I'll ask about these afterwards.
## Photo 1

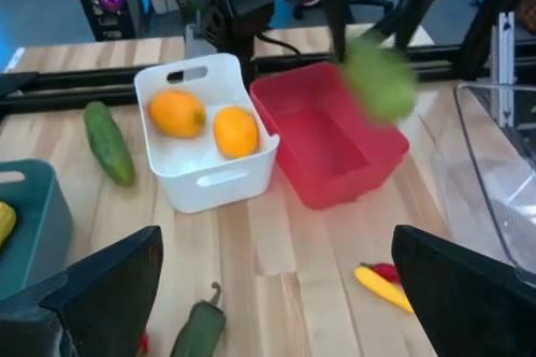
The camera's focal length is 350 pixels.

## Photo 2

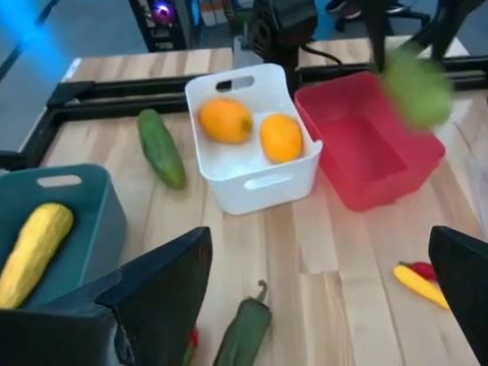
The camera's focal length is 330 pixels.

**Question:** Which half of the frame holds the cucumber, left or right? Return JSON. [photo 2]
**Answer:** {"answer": "left"}

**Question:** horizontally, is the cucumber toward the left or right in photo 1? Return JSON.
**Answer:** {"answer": "left"}

